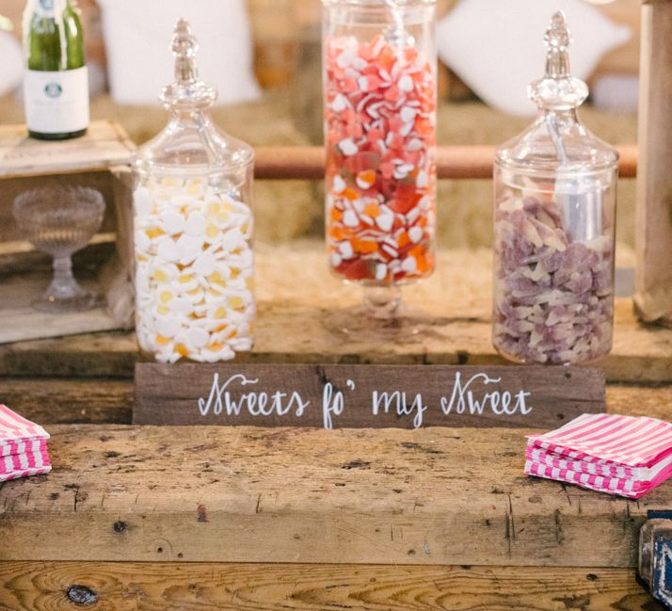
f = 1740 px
Checking: how far is the weathered wood plank at (366, 396) from my camera right now? (in metres) Format: JSON
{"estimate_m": 2.11}
Checking: how far is the apothecary jar lid at (557, 120) from my camera right now? (in metres) Format: JSON
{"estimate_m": 2.11}
Checking: how far is the glass pedestal bowl from my camera right now? (in metres) Format: JSON
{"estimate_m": 2.35}
Checking: how far is the copper pipe from my camera right now? (in metres) Format: JSON
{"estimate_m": 2.50}
Checking: how far is the clear glass jar with purple candy at (554, 227) from my camera right now? (in metres) Format: JSON
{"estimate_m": 2.09}
How much is the distance from the clear glass jar with purple candy at (554, 227) to the glass pedestal bowl at (61, 239)? (in metres) Format: JSON
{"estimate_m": 0.69}
What's the overall length of the weathered wood plank at (366, 396)? (in metres) Format: JSON
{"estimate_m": 0.56}
I'm about to grab the copper pipe. How wide is it? (in metres) Format: JSON
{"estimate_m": 0.04}
